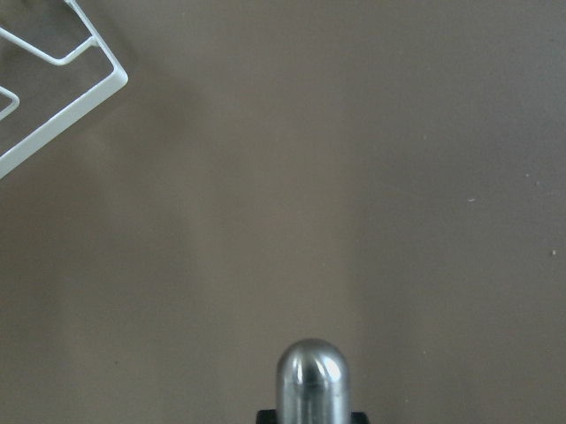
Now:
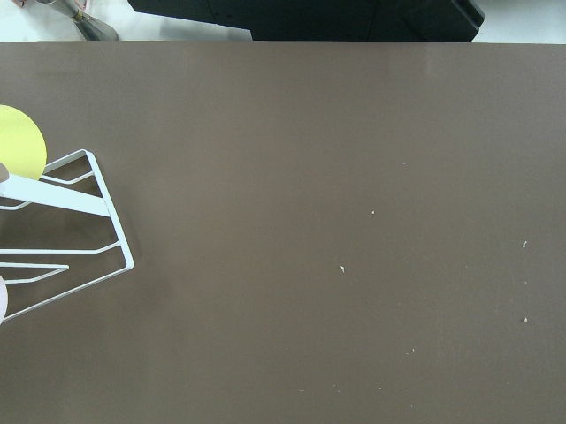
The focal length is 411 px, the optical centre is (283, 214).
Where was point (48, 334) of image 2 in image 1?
[15, 225]
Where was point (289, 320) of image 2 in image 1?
[415, 87]
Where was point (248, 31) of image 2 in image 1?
out of view
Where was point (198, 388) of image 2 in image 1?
[289, 242]
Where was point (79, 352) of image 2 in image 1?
[72, 241]
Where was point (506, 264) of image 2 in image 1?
out of view
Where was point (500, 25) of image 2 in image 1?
out of view
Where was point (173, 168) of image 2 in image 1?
out of view
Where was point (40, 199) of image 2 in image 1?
out of view
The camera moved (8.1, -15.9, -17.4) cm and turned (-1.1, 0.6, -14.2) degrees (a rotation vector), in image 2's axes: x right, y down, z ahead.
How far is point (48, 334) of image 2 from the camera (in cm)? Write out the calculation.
Same point in image 1: (15, 225)
Lens distortion: small
Without the rotation = (15, 225) rotated by (1.1, -0.6, 14.2) degrees = (15, 150)
Disparity in y = 150 − 334 = -184 px
Pixels from centre = 150 − 214 = -64 px
Depth = (focal length × move down − pixels from centre × move ahead) / disparity = (411 × (-15.9) − (-64) × (-17.4)) / (-184) = (-6534.9 − 1113.6) / (-184) = -7648.5 / (-184) = 41.6 cm
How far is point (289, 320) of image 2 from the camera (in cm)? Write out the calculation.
Same point in image 1: (415, 87)
Lens distortion: small
Without the rotation = (415, 87) rotated by (1.1, -0.6, 14.2) degrees = (439, 115)
Disparity in y = 115 − 320 = -205 px
Pixels from centre = 115 − 214 = -99 px
Depth = (focal length × move down − pixels from centre × move ahead) / disparity = (411 × (-15.9) − (-99) × (-17.4)) / (-205) = (-6534.9 − 1722.6) / (-205) = -8257.5 / (-205) = 40.3 cm
